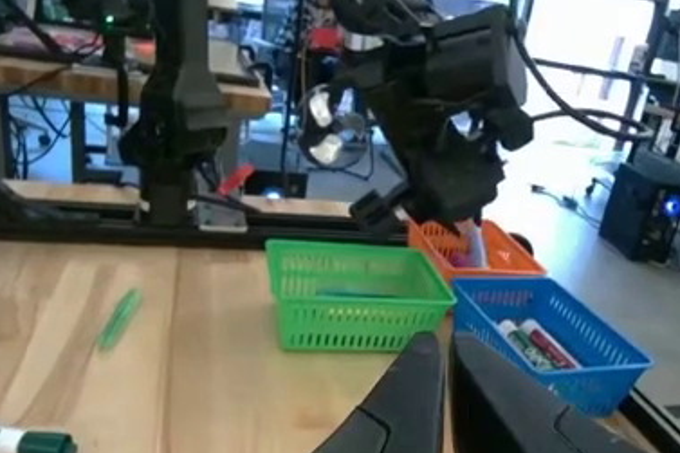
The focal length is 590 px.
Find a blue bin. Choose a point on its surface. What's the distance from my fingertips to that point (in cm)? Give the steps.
Where the fingertips would meet: at (456, 361), depth ≈ 10.9 cm
Blue bin: at (496, 300), depth ≈ 55.2 cm
Forward = object depth - fingertip depth = 55.2 - 10.9 = 44.3 cm
Right of the fingertips ≈ 8.1 cm
Down from the fingertips ≈ 1.8 cm
Straight-line distance = √(forward² + right² + down²) = √(44.3² + 8.1² + 1.8²) = 45.1 cm
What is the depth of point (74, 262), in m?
0.55
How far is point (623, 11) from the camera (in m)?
4.56
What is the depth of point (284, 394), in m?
0.43
